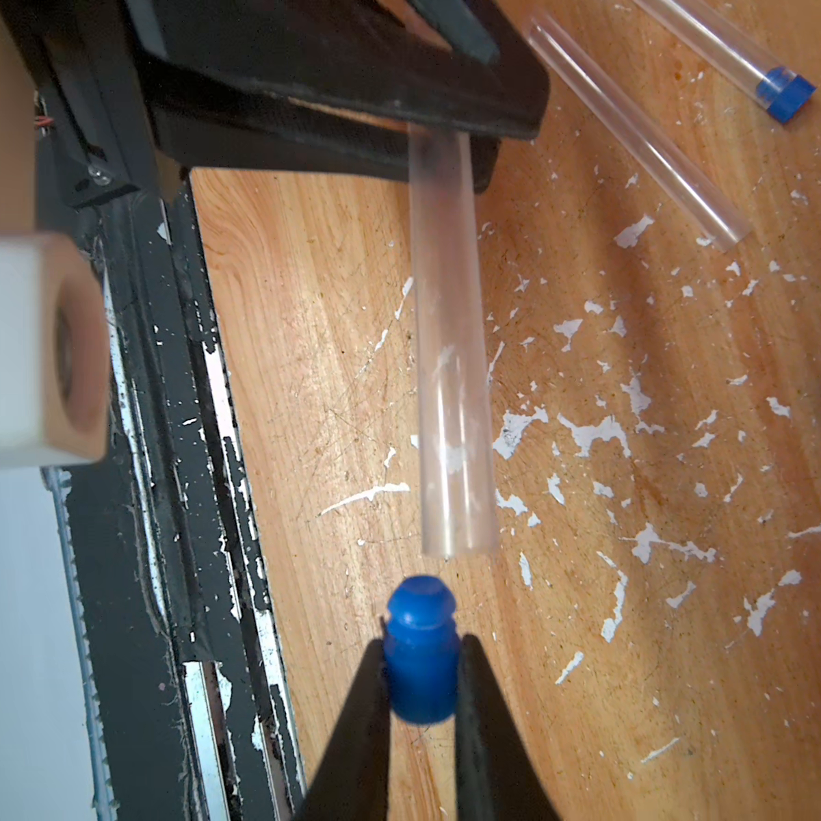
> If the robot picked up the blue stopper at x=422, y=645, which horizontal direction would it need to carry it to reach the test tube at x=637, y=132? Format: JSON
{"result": "right"}
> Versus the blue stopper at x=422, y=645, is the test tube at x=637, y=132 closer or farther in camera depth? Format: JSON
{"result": "farther"}
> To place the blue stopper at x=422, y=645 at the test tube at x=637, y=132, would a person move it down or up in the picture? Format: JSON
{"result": "up"}
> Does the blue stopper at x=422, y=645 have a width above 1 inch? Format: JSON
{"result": false}
